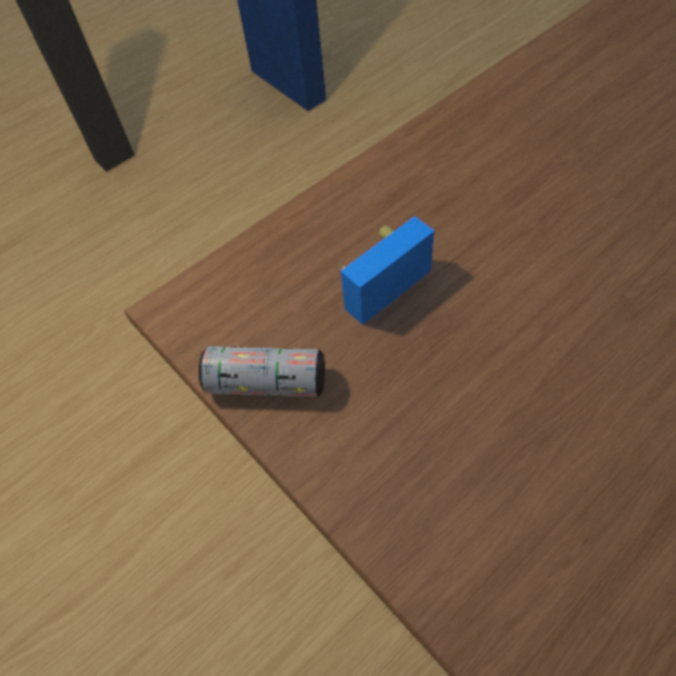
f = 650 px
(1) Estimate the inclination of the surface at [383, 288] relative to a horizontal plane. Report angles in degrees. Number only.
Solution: 90
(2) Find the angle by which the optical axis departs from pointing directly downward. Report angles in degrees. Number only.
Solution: 33
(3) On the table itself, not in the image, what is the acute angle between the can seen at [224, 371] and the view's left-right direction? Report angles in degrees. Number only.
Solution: 4
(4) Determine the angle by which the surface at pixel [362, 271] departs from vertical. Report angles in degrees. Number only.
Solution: 90
